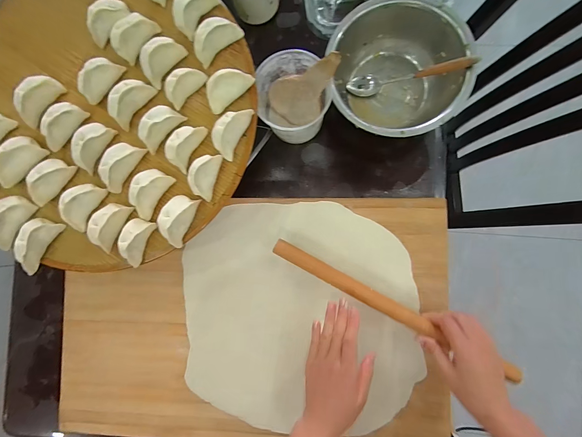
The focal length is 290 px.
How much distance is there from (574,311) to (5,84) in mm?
1907

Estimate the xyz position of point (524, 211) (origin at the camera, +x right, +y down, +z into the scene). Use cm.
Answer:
(43.3, -1.3, 53.2)

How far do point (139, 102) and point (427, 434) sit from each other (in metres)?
0.664

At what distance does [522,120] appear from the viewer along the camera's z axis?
0.492 meters

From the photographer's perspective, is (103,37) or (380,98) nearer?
(103,37)

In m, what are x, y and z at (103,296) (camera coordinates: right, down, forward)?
(-0.338, 0.142, 0.519)

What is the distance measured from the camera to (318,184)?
19.97 inches

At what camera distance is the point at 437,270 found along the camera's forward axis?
0.466 m

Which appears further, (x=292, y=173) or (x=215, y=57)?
(x=292, y=173)

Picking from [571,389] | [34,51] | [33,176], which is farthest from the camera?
[571,389]

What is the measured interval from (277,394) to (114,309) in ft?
1.066

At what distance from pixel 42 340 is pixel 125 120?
45.4cm

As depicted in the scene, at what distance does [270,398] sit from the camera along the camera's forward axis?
474 mm

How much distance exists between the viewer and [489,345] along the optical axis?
38.4 cm

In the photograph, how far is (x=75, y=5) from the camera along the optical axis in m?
0.420

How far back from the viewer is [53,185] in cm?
40.1

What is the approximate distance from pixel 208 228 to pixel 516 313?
5.168ft

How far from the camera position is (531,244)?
1312mm

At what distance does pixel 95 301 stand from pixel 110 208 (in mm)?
251

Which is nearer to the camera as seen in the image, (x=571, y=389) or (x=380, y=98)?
(x=380, y=98)

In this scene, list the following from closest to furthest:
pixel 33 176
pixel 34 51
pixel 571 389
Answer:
pixel 33 176, pixel 34 51, pixel 571 389

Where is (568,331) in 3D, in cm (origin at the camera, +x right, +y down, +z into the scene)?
(120.5, 49.2, 124.7)

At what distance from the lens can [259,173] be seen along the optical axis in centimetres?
50.9
